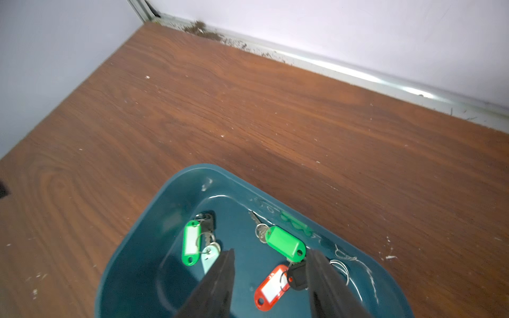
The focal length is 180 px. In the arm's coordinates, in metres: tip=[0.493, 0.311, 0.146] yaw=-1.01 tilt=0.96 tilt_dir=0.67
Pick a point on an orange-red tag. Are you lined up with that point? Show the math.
Orange-red tag: pixel (271, 289)
Spot straight below the gripper: (279, 261)
Offset right in the picture ≈ -0.010 m
Offset up in the picture ≈ -0.026 m
Picture right, in the arm's axes = (cos(yaw), sin(yaw)) = (cos(-1.01), sin(-1.01)) = (0.532, -0.847)
Picture up, in the arm's axes = (-sin(yaw), cos(yaw)) = (0.847, 0.532)
Move = offset right × picture right + offset up × picture up = -0.010 × (0.532, -0.847) + (-0.026) × (0.847, 0.532) = (-0.027, -0.005) m
Goal = tip + move = (0.493, 0.311) + (-0.027, -0.005) = (0.466, 0.306) m
Distance to move = √((-0.027)² + (-0.005)²) = 0.027 m
Lined up (within 0.02 m)? 0.027 ≥ 0.02, so no
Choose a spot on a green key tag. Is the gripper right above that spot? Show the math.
Green key tag: pixel (281, 241)
Spot straight below the gripper: (279, 261)
Offset right in the picture ≈ 0.004 m
Offset up in the picture ≈ 0.020 m
Picture right, in the arm's axes = (cos(yaw), sin(yaw)) = (cos(-1.01), sin(-1.01)) = (0.532, -0.847)
Picture up, in the arm's axes = (-sin(yaw), cos(yaw)) = (0.847, 0.532)
Move = offset right × picture right + offset up × picture up = 0.004 × (0.532, -0.847) + 0.020 × (0.847, 0.532) = (0.019, 0.007) m
Goal = tip + move = (0.493, 0.311) + (0.019, 0.007) = (0.512, 0.318) m
Distance to move = √(0.019² + 0.007²) = 0.02025 m
Lined up (within 0.02 m)? 0.02025 ≥ 0.02, so no
